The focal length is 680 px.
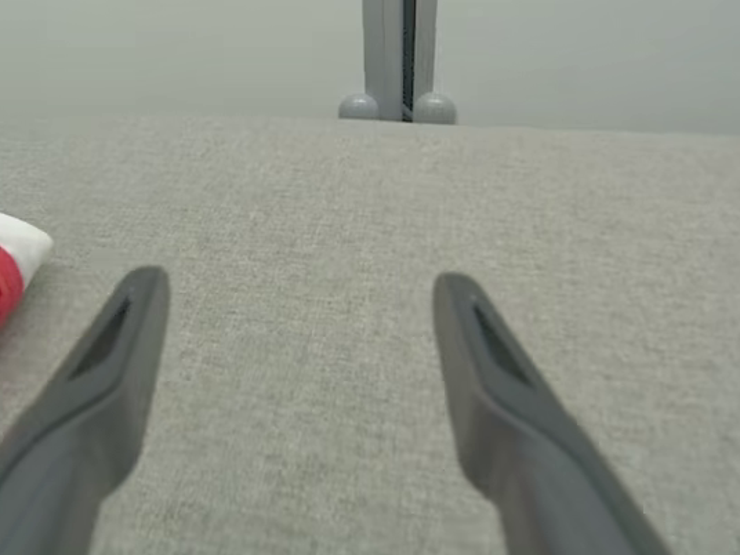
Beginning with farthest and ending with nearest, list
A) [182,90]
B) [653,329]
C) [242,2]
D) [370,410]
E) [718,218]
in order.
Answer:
[182,90] → [242,2] → [718,218] → [653,329] → [370,410]

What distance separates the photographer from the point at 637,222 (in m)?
0.268

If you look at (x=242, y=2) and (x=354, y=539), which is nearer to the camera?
(x=354, y=539)

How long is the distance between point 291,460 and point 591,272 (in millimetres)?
126

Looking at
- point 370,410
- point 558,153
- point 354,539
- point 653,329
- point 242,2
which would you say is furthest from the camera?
point 242,2

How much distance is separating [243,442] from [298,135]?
0.648 ft

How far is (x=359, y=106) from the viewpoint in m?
0.641

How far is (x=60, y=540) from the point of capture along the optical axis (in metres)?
0.067

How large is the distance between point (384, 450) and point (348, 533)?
0.025 m

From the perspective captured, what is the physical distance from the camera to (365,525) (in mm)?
168

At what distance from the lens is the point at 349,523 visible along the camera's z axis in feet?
0.552

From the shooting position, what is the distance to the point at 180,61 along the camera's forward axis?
64.7cm

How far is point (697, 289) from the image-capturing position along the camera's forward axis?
9.29 inches

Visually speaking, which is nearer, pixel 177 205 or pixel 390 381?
pixel 390 381

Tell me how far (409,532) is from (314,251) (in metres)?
0.117

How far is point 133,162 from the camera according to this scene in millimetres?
320

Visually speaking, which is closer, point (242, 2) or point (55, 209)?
point (55, 209)

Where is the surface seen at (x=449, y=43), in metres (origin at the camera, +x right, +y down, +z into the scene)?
(0.070, -0.211, 0.607)

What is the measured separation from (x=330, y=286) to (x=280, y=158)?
0.108 metres

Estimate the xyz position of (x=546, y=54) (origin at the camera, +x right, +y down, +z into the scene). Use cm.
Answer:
(15.3, -19.6, 59.9)

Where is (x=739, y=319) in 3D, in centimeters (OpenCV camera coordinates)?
(11.7, 1.3, 22.4)

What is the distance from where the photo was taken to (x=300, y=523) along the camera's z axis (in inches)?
6.61

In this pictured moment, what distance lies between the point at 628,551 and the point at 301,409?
0.446 feet
